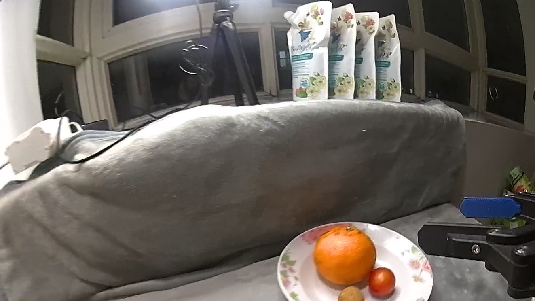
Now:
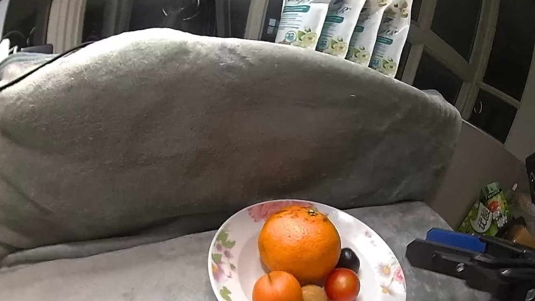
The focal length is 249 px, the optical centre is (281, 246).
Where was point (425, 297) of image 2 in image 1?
[455, 283]
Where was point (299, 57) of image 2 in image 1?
[315, 111]
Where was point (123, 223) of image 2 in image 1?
[204, 258]
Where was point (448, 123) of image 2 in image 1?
[452, 127]
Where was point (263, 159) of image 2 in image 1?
[305, 195]
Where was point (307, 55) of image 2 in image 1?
[321, 107]
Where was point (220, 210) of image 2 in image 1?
[279, 240]
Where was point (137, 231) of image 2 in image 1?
[215, 264]
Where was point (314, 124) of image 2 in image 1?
[338, 161]
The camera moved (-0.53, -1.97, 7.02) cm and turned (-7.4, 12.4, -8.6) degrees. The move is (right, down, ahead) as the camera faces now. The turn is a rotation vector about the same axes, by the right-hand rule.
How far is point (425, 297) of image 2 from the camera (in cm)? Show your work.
Match in image 1: (455, 283)
Lens distortion: too large to triangulate
Estimated depth ≈ 24.3 cm
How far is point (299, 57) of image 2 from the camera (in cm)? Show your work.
Match in image 1: (315, 111)
Lens distortion: too large to triangulate
Estimated depth ≈ 17.6 cm
